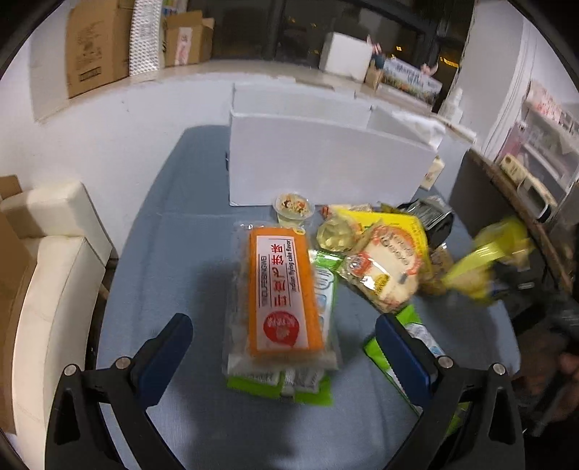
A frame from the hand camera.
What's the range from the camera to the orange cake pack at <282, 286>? 17.7 centimetres from the camera.
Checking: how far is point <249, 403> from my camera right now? I'd estimate 14.1 centimetres.
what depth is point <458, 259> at That's 28.8 centimetres.
